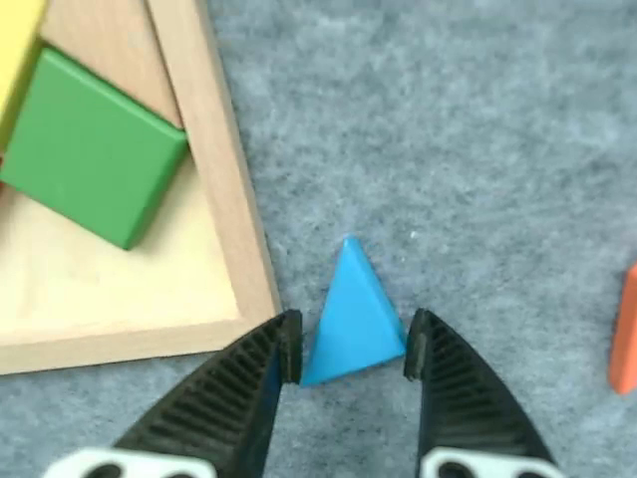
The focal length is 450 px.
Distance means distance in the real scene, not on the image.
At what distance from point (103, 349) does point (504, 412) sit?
10.6cm

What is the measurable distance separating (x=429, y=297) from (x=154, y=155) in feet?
0.261

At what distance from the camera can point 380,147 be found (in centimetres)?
11.1

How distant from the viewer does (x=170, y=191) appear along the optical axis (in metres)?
0.117

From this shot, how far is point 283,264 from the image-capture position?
12.4 centimetres

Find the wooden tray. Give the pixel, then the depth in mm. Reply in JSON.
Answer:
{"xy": [224, 199], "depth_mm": 110}

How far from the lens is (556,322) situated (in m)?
0.124

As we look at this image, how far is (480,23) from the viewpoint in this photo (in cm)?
9.8

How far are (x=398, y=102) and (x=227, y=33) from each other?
0.042 meters

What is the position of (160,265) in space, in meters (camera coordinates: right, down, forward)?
(-0.043, 0.007, 0.125)

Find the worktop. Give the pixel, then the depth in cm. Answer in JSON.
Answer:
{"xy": [449, 119], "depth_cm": 10.7}

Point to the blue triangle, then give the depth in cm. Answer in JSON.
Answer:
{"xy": [354, 319], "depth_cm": 11.7}

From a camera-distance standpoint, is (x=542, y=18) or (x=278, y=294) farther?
(x=278, y=294)

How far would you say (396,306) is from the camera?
0.413 feet

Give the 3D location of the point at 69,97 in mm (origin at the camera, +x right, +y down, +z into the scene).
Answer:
(-55, -32, 102)

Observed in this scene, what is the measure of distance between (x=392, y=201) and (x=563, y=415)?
0.281 ft

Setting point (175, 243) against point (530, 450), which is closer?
point (530, 450)

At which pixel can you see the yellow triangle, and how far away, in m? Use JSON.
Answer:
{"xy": [12, 45], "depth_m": 0.099}

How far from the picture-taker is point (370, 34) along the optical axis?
0.101 meters

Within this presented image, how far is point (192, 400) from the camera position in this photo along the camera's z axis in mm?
90

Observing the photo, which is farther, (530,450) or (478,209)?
(478,209)
